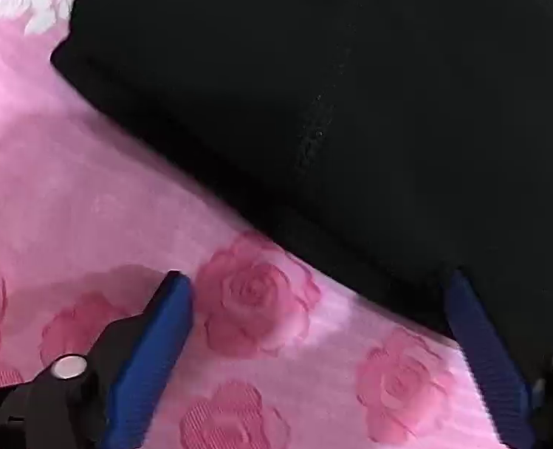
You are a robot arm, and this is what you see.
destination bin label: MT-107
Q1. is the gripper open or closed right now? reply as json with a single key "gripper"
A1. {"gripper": "open"}

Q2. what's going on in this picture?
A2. a gripper with blue-padded fingers is reaching toward some black fabric lying on a pink floral cloth.

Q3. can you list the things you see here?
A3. there's a black piece of fabric, a pink sheet with a rose pattern, and two blue and black gripper fingers.

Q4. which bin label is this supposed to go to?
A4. it should go to the bin labeled MT-107.

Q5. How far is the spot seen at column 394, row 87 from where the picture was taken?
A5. 5.2 inches

